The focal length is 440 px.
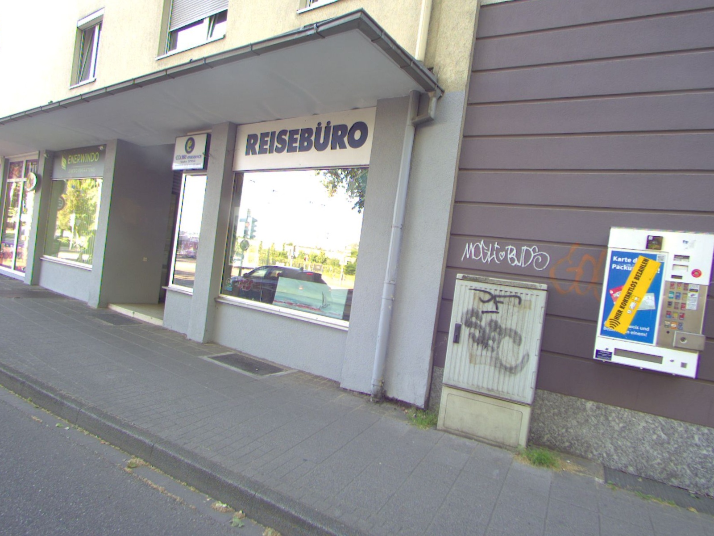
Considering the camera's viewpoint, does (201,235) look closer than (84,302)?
Yes

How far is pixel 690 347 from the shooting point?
3.24m

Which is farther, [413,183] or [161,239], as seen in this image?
[161,239]

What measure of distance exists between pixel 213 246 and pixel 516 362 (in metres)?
4.51

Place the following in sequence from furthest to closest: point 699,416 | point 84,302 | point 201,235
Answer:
point 84,302 > point 201,235 > point 699,416

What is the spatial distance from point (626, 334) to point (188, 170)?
20.3 feet

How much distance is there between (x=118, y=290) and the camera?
28.4ft

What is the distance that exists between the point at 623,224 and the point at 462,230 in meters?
1.33

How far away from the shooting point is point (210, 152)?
6634 millimetres

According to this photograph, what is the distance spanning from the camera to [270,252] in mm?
8973

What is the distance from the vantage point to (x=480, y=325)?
12.7 ft

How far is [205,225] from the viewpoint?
259 inches

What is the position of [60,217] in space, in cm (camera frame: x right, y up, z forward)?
(-737, 121, 1082)

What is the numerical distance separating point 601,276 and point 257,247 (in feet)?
13.9

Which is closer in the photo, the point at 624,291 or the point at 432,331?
the point at 624,291

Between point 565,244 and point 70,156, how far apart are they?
10478 mm

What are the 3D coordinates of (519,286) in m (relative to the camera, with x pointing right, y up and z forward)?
(1.38, -0.15, 3.76)

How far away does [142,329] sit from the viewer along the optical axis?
706 cm

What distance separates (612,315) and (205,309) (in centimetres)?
516

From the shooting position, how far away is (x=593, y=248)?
12.6 ft

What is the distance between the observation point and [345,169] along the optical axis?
5410mm

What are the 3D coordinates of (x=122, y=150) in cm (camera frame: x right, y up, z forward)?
(-454, 217, 845)

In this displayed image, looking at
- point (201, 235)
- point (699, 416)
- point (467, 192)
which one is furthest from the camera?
point (201, 235)
